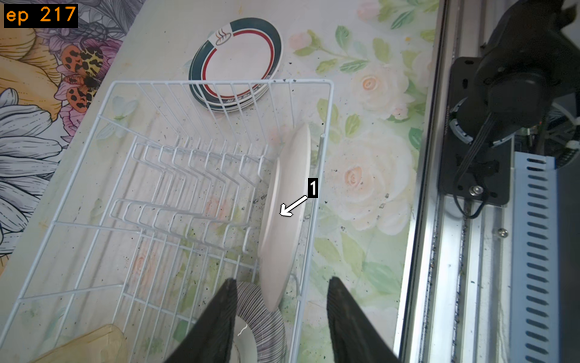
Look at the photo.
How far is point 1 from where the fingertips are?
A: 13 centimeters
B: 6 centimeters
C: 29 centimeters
B: 6 centimeters
